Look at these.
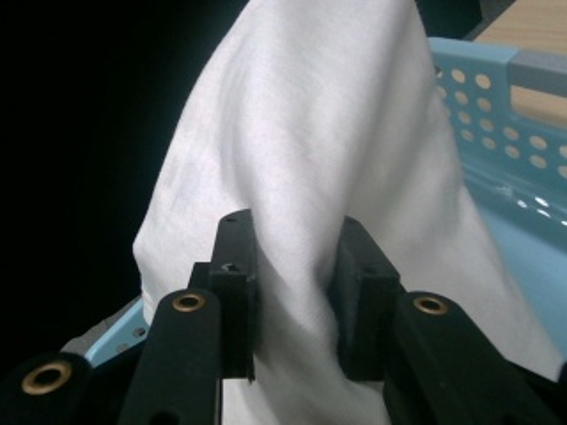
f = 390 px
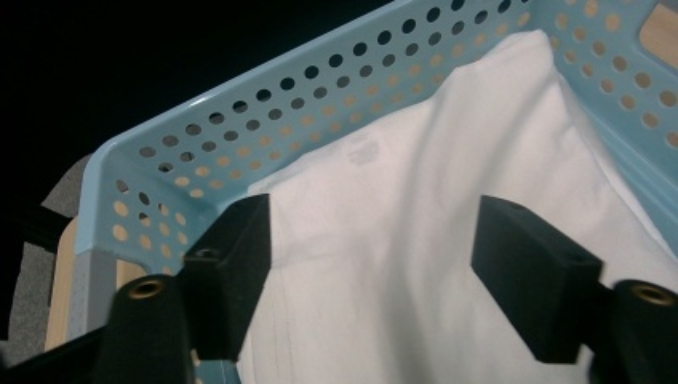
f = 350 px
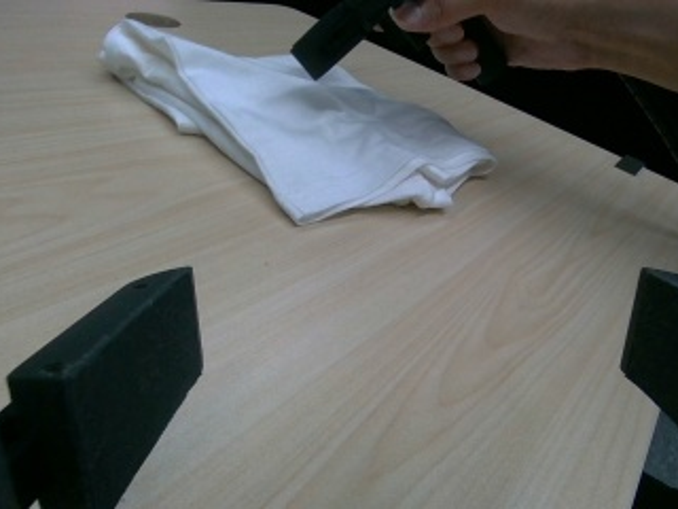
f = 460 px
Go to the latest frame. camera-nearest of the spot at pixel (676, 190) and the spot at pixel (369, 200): spot at pixel (369, 200)
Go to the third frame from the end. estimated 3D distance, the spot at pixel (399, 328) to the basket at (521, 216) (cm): 21
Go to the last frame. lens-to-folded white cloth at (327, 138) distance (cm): 29
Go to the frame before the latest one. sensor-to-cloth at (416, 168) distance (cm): 19
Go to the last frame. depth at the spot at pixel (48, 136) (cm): 26
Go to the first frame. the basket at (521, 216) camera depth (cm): 24
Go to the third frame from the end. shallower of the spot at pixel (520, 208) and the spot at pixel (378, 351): spot at pixel (378, 351)
